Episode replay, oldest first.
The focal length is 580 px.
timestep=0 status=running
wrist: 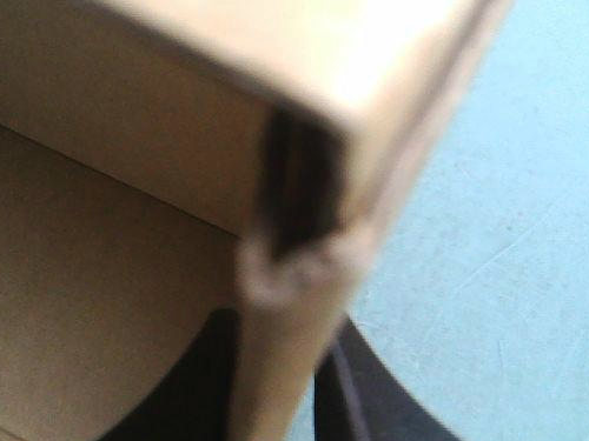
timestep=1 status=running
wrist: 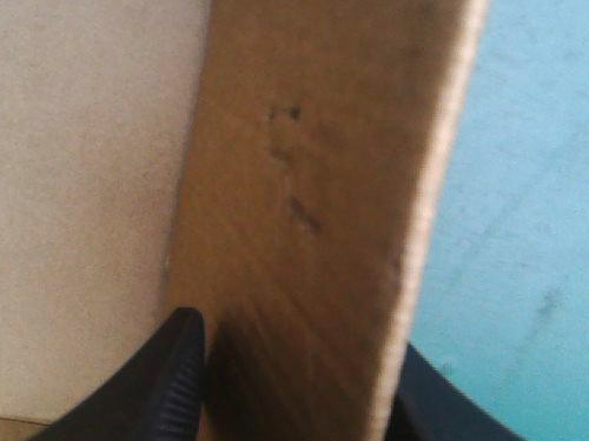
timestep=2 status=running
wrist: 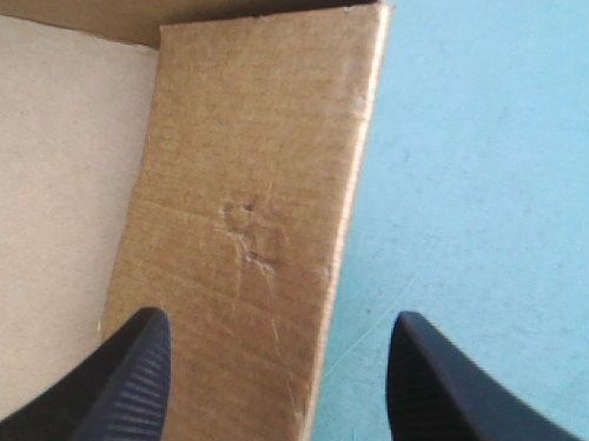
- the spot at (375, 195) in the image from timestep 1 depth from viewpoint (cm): 8
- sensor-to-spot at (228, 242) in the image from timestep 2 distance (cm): 19
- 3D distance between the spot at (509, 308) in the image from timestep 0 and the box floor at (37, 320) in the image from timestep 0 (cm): 18
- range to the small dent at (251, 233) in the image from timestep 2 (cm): 18
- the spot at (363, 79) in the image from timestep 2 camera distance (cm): 16
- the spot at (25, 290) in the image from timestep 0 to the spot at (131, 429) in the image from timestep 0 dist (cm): 16
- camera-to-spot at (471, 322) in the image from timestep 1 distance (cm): 18
